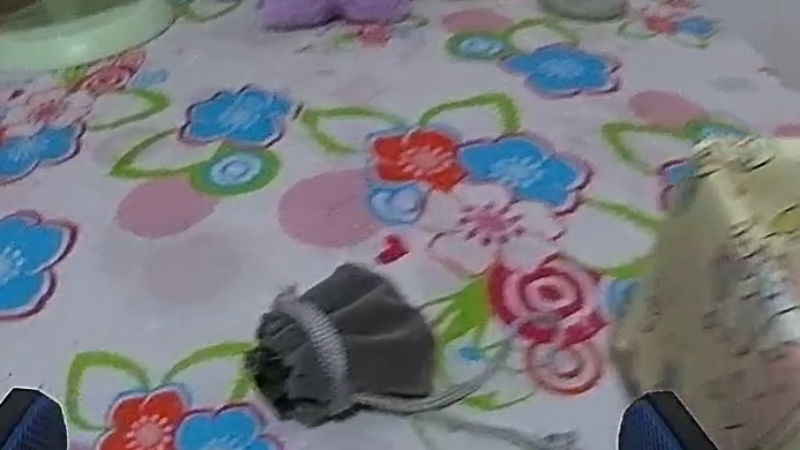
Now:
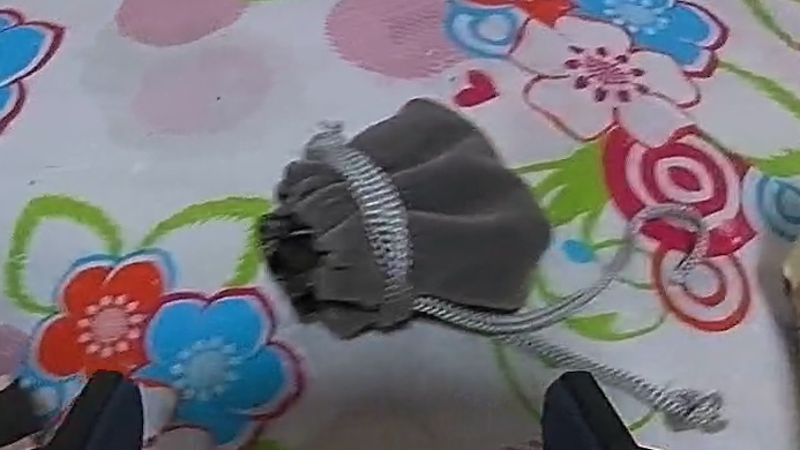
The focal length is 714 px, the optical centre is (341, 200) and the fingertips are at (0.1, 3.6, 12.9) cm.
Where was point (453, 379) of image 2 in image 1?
[386, 444]
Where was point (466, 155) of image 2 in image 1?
[379, 298]
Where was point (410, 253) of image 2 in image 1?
[346, 362]
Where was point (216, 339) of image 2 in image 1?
[225, 437]
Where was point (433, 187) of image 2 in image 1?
[357, 320]
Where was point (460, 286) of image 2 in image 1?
[381, 381]
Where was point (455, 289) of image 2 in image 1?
[378, 383]
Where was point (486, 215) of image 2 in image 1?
[394, 333]
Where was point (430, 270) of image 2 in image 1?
[360, 372]
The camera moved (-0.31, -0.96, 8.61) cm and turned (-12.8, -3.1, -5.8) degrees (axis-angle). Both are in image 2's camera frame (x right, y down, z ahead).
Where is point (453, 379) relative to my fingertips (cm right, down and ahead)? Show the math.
Match in image 1: (386, 444)
Lens distortion: too large to triangulate
Estimated depth: about 16.0 cm
Right of the camera = (x - centre x) * depth / focal length = (453 - 341) * 16.0 / 714 = 2.5 cm
Down from the camera = (y - centre y) * depth / focal length = (379 - 200) * 16.0 / 714 = 4.0 cm
From the fingertips = (right, down, depth) - fingertips = (2.5, 4.0, 16.0) - (0.1, 3.6, 12.9) = (2.4, 0.4, 3.1) cm
Between the fingers? no
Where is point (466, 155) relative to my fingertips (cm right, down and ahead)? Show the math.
Match in image 1: (379, 298)
Lens distortion: small
Without the rotation = (379, 298) rotated by (12.8, 3.1, 5.8) degrees = (416, 143)
Parallax in x = 416 - 466 = -50 px
Pixels from centre = 416 - 341 = 75 px
Depth = (focal length * move right - pixels from centre * move ahead) / parallax = (714 * (-0.31) - 75 * 8.61) / (-50) = (-221.34 - 645.75) / (-50) = -867.09 / (-50) = 17.3 cm
Right of the camera = (x - centre x) * depth / focal length = (466 - 341) * 17.3 / 714 = 3.0 cm
Down from the camera = (y - centre y) * depth / focal length = (155 - 200) * 17.3 / 714 = -1.1 cm
From the fingertips = (right, down, depth) - fingertips = (3.0, -1.1, 17.3) - (0.1, 3.6, 12.9) = (2.9, -4.7, 4.4) cm
Between the fingers? no
